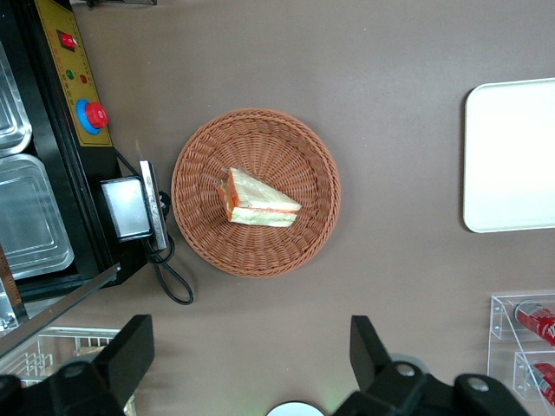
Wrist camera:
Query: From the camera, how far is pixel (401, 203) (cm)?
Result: 62.6
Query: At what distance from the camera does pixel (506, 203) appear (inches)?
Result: 24.2
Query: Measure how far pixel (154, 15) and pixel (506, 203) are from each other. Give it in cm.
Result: 71.4
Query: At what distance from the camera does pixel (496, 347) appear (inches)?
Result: 26.5
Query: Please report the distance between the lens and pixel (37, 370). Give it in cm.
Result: 70.9
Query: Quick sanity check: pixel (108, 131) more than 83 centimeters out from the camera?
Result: no
